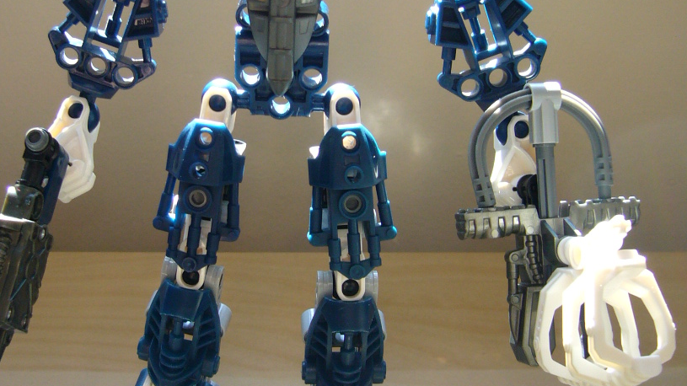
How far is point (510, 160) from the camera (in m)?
0.293
